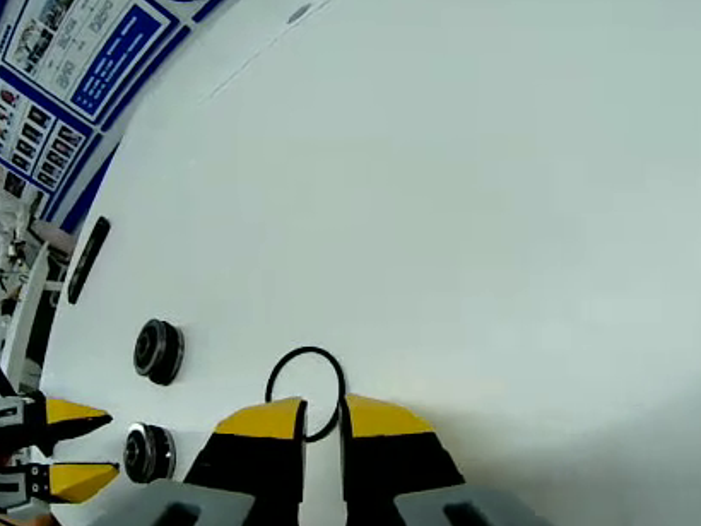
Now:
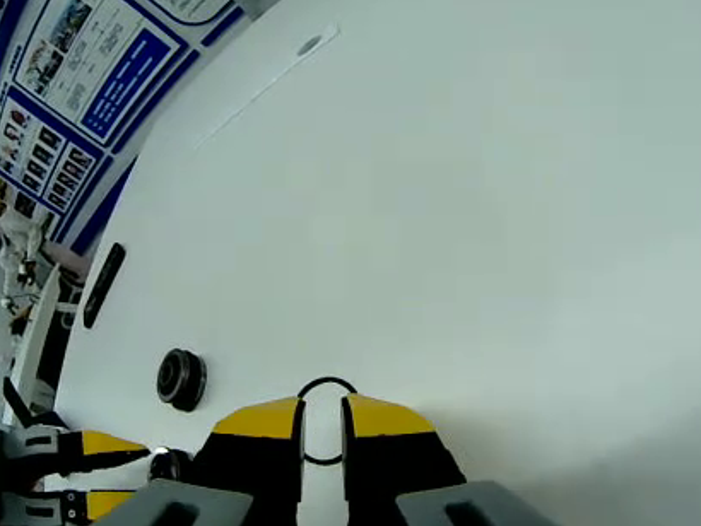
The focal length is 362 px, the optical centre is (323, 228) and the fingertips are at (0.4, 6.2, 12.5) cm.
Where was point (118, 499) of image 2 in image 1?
[85, 474]
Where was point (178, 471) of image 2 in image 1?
[153, 448]
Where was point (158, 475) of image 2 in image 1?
[133, 454]
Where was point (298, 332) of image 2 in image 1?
[279, 300]
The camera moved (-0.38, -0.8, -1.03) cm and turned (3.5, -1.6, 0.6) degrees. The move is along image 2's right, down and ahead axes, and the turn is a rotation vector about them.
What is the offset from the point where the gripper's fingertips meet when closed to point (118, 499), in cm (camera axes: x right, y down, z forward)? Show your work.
In image 1: (85, 474)
Lens distortion: too large to triangulate
Depth ≈ 14.4 cm
Right of the camera ≈ -12.2 cm
Down from the camera ≈ 16.2 cm
From the fingertips = (right, down, depth) - fingertips = (-12.2, 16.2, 14.4) - (0.4, 6.2, 12.5) = (-12.6, 10.0, 1.9) cm
Between the fingers? no
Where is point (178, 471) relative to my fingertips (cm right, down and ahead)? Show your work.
In image 1: (153, 448)
Lens distortion: too large to triangulate
Depth ≈ 17.1 cm
Right of the camera ≈ -8.8 cm
Down from the camera ≈ 14.8 cm
From the fingertips = (right, down, depth) - fingertips = (-8.8, 14.8, 17.1) - (0.4, 6.2, 12.5) = (-9.2, 8.6, 4.6) cm
Between the fingers? no
